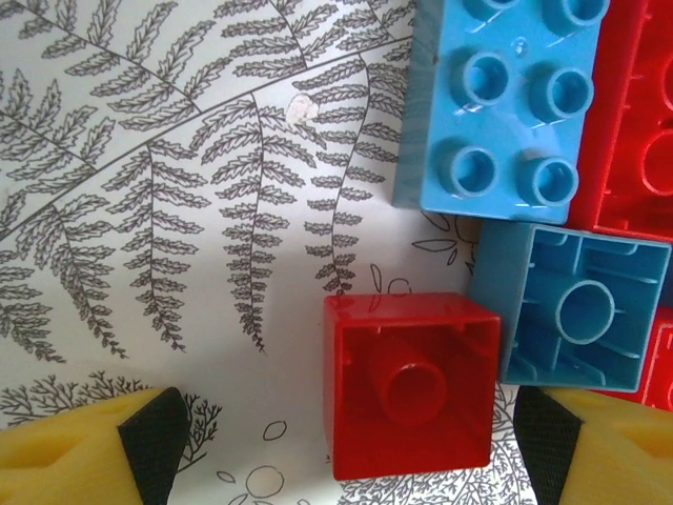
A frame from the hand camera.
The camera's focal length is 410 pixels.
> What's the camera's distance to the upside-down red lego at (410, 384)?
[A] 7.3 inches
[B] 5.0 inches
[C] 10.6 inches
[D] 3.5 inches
D
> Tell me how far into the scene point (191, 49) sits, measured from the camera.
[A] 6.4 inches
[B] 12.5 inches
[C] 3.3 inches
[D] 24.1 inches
C
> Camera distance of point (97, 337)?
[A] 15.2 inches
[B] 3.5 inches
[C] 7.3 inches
B
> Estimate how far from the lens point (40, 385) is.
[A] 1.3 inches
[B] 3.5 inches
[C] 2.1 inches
B
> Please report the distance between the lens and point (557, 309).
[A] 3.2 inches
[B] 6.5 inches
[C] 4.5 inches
A
